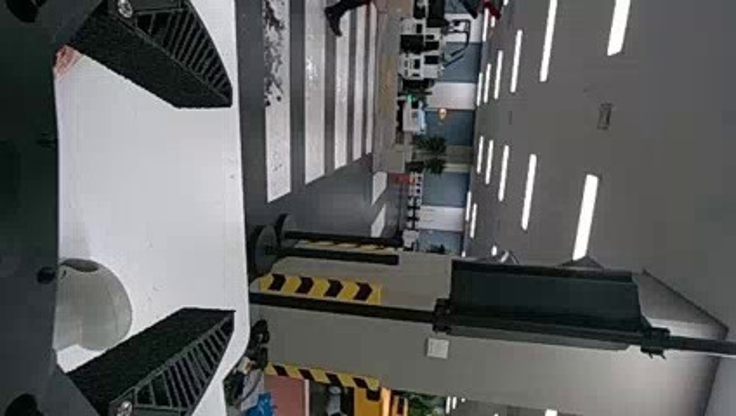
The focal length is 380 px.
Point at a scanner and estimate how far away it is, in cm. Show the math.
Position in the image: (94, 304)
Opposite edges: (91, 350), (95, 262)
Size in pixels = sqrt((95 - 91)**2 + (350 - 262)**2) = 88 px
Real size ~ 7.0 cm
Depth = focal length * real size / size in pixels = 380 * 7.0 / 88 = 30.2 cm
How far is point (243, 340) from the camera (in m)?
0.67
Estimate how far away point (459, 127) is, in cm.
1398.8
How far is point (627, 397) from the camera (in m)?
2.19
